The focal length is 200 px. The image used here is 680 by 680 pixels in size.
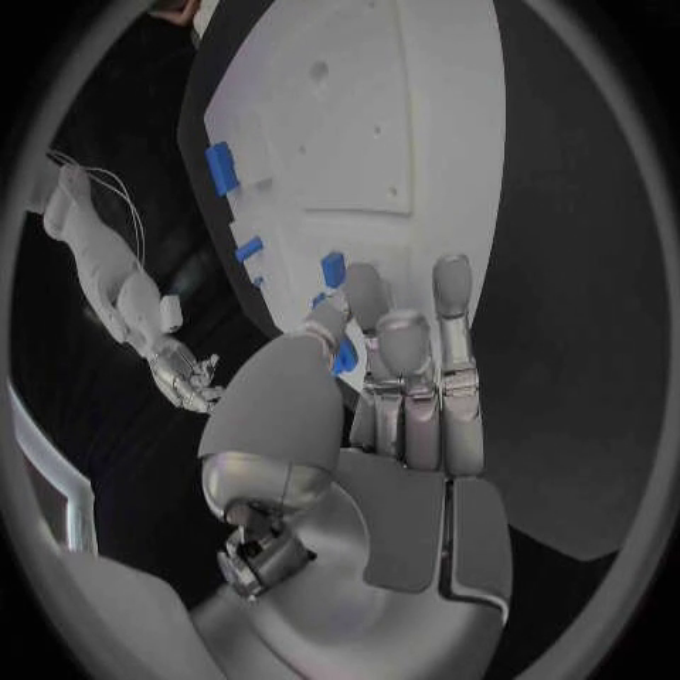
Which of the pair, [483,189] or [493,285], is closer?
[483,189]

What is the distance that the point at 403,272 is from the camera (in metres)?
0.130

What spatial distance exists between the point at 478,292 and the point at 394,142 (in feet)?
0.284

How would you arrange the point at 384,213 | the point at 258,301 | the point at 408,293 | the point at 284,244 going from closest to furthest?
the point at 384,213
the point at 408,293
the point at 284,244
the point at 258,301

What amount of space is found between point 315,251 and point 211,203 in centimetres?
38.3

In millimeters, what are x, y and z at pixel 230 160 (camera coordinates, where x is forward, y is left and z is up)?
(188, 151, 193)

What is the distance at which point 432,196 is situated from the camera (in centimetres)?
9.1

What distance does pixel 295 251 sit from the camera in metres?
0.210

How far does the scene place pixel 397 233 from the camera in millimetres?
118

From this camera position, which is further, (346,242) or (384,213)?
(346,242)

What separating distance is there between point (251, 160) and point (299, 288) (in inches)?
5.49

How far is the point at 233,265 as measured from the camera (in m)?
0.465

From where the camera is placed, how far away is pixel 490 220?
0.076 meters

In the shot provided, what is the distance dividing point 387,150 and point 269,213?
16.9cm

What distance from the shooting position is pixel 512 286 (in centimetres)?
8.5

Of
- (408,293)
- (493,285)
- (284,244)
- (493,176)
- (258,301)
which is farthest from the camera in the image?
(258,301)

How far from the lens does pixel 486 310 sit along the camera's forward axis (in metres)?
0.105

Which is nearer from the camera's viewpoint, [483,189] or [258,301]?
[483,189]

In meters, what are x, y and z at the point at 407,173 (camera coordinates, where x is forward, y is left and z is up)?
(0.088, -0.036, 0.074)

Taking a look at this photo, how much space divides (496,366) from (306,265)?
20.0cm

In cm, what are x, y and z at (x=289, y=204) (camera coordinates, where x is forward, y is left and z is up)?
(17.4, 5.4, 11.1)

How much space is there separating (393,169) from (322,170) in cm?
5.8

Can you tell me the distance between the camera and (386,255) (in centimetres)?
13.2
